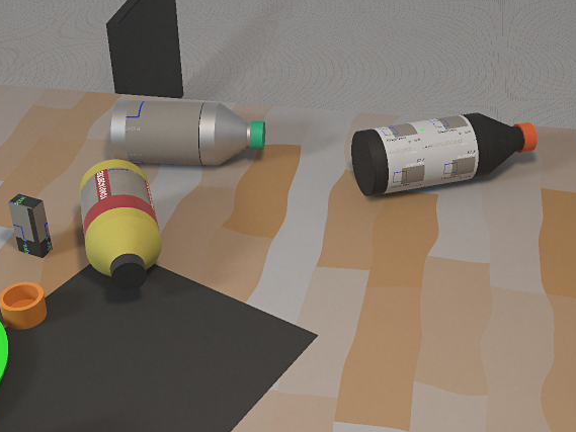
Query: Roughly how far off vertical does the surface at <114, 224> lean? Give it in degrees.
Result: 53 degrees
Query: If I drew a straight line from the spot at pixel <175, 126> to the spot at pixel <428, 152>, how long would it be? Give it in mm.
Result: 256 millimeters
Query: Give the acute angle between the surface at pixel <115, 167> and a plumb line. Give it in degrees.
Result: 83 degrees
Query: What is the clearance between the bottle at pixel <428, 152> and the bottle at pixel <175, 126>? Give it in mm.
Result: 92 millimeters
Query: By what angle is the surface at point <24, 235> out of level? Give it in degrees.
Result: 90 degrees
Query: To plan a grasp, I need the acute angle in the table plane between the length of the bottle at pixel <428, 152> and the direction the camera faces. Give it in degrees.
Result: 75 degrees
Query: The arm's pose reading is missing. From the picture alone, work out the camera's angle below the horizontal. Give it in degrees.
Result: 35 degrees
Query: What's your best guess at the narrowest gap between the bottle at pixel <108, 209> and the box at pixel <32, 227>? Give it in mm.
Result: 32 millimeters
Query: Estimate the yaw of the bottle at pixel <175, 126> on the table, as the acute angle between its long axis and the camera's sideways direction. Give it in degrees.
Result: 5 degrees
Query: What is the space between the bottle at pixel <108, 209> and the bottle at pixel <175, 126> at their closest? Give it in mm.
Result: 68 millimeters
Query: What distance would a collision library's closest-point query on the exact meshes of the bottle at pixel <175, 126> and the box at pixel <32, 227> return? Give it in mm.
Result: 137 millimeters
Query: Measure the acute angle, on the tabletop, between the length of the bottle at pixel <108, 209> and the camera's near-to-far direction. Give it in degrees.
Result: 14 degrees
